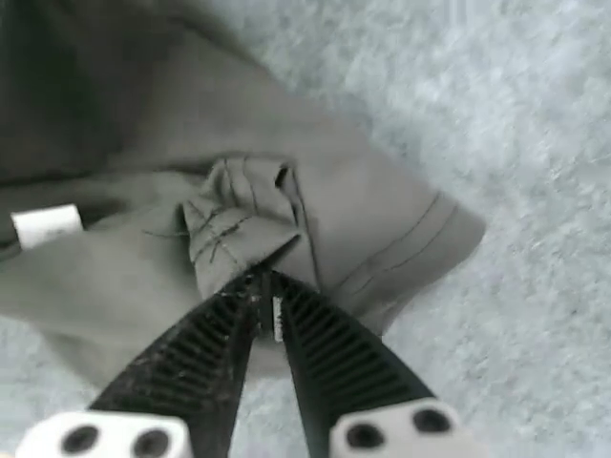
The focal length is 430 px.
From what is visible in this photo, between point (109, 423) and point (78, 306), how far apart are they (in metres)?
0.091

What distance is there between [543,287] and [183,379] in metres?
0.153

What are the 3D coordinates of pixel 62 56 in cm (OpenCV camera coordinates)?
(-7.4, -5.2, 13.6)

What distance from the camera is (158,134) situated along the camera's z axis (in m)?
0.147

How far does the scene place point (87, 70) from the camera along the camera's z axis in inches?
5.45

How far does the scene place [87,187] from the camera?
0.151m

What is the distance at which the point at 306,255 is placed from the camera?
0.153 m

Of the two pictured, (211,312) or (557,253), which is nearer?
(211,312)

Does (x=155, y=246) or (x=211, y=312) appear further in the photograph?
(x=155, y=246)

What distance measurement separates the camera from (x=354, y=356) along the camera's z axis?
0.324ft

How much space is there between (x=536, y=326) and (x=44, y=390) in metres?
0.218

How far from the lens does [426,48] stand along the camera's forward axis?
0.459 feet

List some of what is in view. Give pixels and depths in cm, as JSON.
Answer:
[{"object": "white label", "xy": [45, 225], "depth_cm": 14.7}]

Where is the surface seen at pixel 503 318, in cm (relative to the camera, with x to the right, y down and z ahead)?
(8.6, 4.1, 18.4)

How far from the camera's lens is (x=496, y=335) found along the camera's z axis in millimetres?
188

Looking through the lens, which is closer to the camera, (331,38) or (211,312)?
(211,312)

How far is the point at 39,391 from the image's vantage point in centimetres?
19.4
